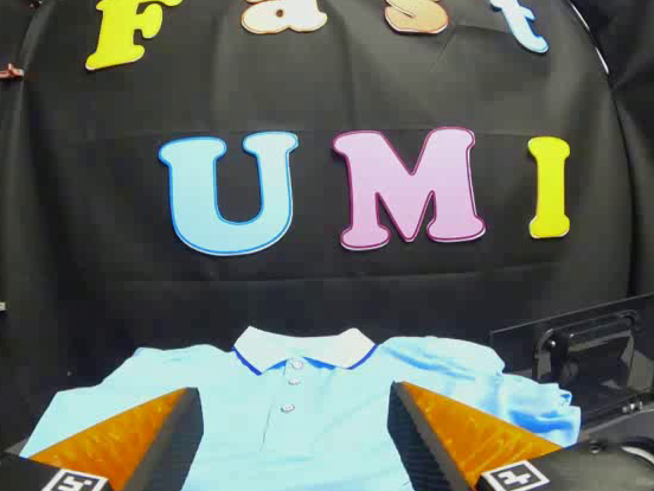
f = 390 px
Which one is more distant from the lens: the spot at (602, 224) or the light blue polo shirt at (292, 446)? I'd go with the spot at (602, 224).
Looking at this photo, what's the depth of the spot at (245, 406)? Maybe 27.4 centimeters.
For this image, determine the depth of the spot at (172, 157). About 84.6 centimeters from the camera.
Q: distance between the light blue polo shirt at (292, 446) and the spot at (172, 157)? Approximately 81.5 centimeters.
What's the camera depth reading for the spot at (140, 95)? Looks like 83.1 centimeters.
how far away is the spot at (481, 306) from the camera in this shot Maybe 92.2 centimeters.
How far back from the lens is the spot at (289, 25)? Somewhere near 87.1 centimeters.
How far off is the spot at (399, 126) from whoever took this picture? Maybe 90.3 centimeters.
